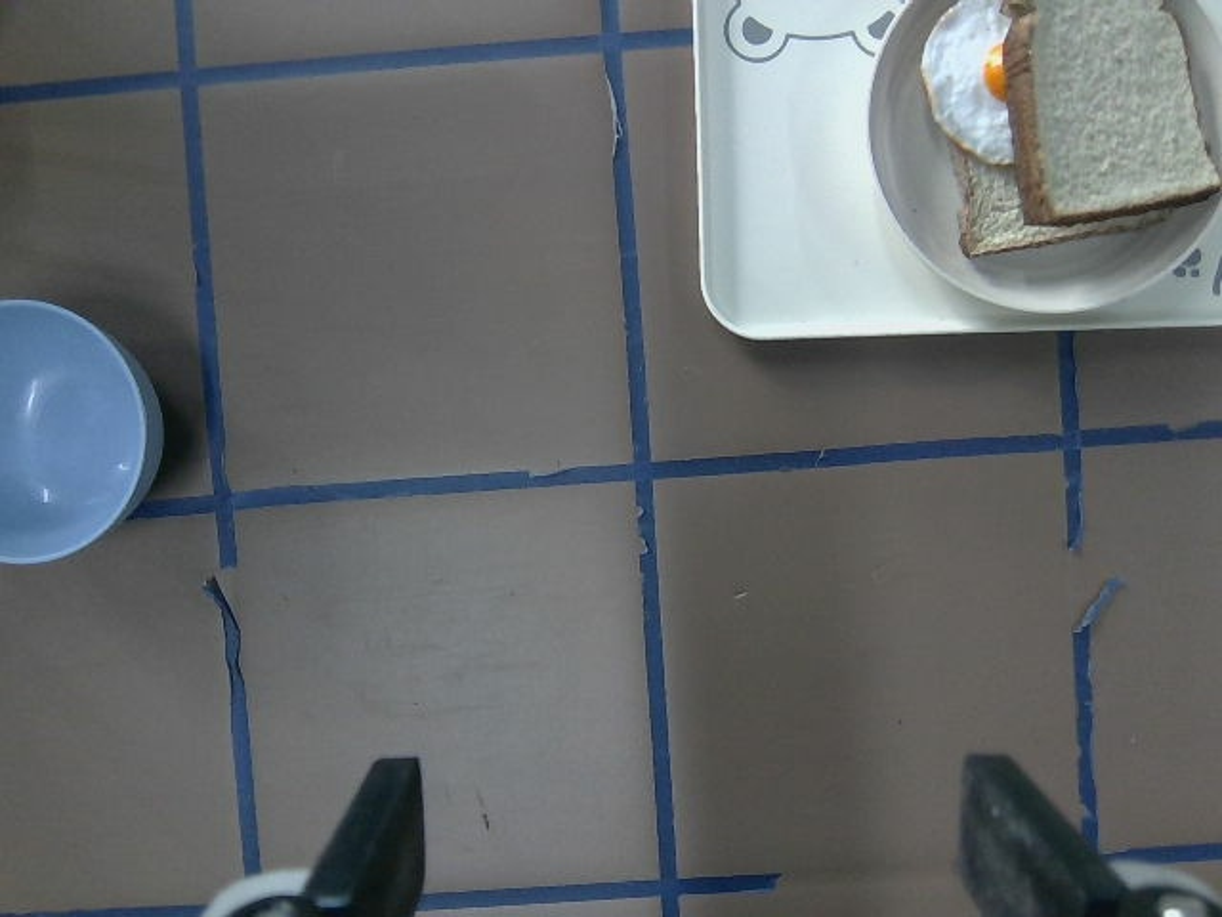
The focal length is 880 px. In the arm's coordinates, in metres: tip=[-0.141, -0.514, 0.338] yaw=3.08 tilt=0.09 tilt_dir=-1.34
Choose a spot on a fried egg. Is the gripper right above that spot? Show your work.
Fried egg: pixel (961, 62)
Where the gripper would land: (653, 547)
Offset right in the image: about 0.164 m
Offset up in the image: about 0.262 m
Image right, in the arm's axes = (cos(yaw), sin(yaw)) = (cos(3.08), sin(3.08)) = (-0.998, 0.062)
Image up, in the arm's axes = (-sin(yaw), cos(yaw)) = (-0.062, -0.998)
Move = offset right * image right + offset up * image up = 0.164 * (-0.998, 0.062) + 0.262 * (-0.062, -0.998) = (-0.180, -0.251) m
Target = tip + move = (-0.141, -0.514) + (-0.180, -0.251) = (-0.321, -0.765) m
Length of the move = sqrt((-0.180)^2 + (-0.251)^2) = 0.309 m
Lined up (within 0.02 m)? 0.309 >= 0.02, so no
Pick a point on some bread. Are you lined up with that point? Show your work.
Bread: pixel (1110, 144)
Where the gripper would land: (653, 547)
Offset right in the image: about 0.232 m
Offset up in the image: about 0.211 m
Image right, in the arm's axes = (cos(yaw), sin(yaw)) = (cos(3.08), sin(3.08)) = (-0.998, 0.062)
Image up, in the arm's axes = (-sin(yaw), cos(yaw)) = (-0.062, -0.998)
Move = offset right * image right + offset up * image up = 0.232 * (-0.998, 0.062) + 0.211 * (-0.062, -0.998) = (-0.245, -0.196) m
Target = tip + move = (-0.141, -0.514) + (-0.245, -0.196) = (-0.386, -0.710) m
Length of the move = sqrt((-0.245)^2 + (-0.196)^2) = 0.314 m
Lined up (within 0.02 m)? 0.314 >= 0.02, so no
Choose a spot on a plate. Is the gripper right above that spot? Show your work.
Plate: pixel (1083, 276)
Where the gripper would land: (653, 547)
Offset right in the image: about 0.236 m
Offset up in the image: about 0.151 m
Image right, in the arm's axes = (cos(yaw), sin(yaw)) = (cos(3.08), sin(3.08)) = (-0.998, 0.062)
Image up, in the arm's axes = (-sin(yaw), cos(yaw)) = (-0.062, -0.998)
Move = offset right * image right + offset up * image up = 0.236 * (-0.998, 0.062) + 0.151 * (-0.062, -0.998) = (-0.245, -0.136) m
Target = tip + move = (-0.141, -0.514) + (-0.245, -0.136) = (-0.386, -0.650) m
Length of the move = sqrt((-0.245)^2 + (-0.136)^2) = 0.280 m
Lined up (within 0.02 m)? 0.280 >= 0.02, so no
